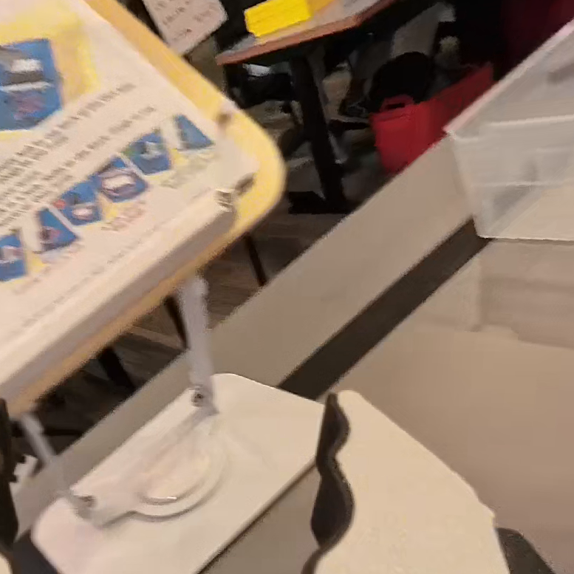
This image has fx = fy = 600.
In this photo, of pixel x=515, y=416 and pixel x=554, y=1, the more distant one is pixel x=554, y=1.
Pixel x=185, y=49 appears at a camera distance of 1.68 m.
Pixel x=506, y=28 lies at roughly 3.53 m from the camera.
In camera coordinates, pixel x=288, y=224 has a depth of 2.98 m.
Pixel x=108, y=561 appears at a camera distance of 0.37 m.
